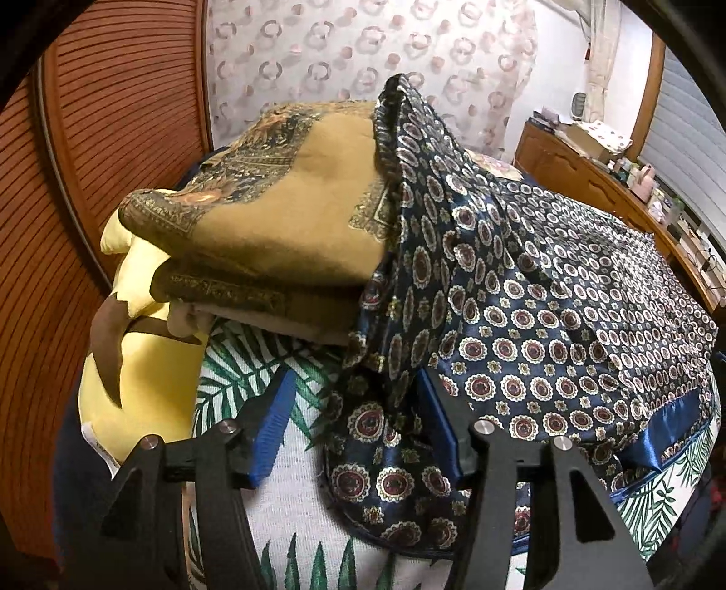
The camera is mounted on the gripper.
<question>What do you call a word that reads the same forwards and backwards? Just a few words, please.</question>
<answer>A palindrome</answer>
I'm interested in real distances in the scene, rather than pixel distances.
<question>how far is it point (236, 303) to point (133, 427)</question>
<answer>6 inches.</answer>
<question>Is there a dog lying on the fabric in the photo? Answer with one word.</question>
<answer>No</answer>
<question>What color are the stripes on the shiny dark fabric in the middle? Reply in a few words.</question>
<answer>It has round medallions, not stripes.</answer>
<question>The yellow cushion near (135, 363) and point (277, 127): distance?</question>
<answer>9 inches.</answer>
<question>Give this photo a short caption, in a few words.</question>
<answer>Gripper reaching toward dark patterned fabric</answer>
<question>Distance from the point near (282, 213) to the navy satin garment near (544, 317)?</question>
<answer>7 inches.</answer>
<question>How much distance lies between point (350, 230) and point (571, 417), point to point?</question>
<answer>6 inches.</answer>
